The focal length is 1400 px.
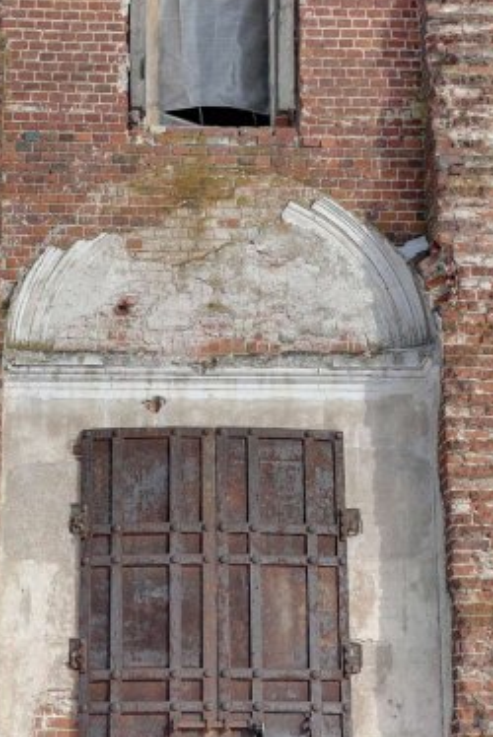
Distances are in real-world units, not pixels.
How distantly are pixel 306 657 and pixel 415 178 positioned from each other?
102 inches

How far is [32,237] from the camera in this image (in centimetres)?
723

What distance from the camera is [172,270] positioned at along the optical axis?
7201 millimetres

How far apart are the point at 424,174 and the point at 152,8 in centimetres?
186

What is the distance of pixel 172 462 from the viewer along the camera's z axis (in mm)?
6851

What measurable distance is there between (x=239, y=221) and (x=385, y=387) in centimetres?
115

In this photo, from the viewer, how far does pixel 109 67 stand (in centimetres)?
755

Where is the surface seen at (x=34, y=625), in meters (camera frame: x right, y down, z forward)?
(-1.02, 1.23, 6.59)

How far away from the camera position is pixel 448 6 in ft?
24.7

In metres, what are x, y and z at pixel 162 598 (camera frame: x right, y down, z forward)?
(-0.40, 1.10, 6.63)

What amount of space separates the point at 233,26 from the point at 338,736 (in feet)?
13.1

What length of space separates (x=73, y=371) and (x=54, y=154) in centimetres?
120

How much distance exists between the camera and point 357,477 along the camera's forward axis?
6.94m

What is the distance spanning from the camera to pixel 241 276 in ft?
23.7

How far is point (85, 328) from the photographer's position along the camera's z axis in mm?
7089

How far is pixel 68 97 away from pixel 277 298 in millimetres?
1554

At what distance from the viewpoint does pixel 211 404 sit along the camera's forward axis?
7.01 metres

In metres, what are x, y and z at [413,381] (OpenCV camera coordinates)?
(0.84, 0.07, 7.10)
